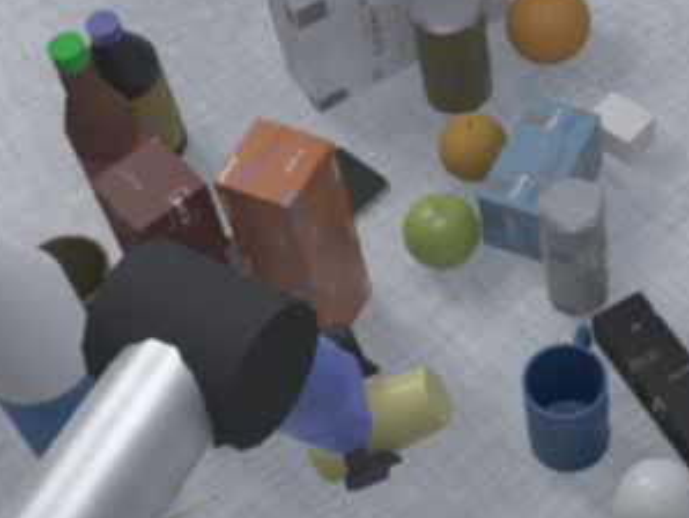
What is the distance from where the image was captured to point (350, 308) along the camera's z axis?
52.12 inches

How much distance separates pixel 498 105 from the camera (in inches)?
57.30

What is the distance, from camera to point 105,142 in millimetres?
1316

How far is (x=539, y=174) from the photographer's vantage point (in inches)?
51.66

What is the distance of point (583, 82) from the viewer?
1.455m

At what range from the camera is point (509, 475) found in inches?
48.73

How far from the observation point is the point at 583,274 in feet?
4.109

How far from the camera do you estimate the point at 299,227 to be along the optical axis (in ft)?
3.875

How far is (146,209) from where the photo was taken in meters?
1.184
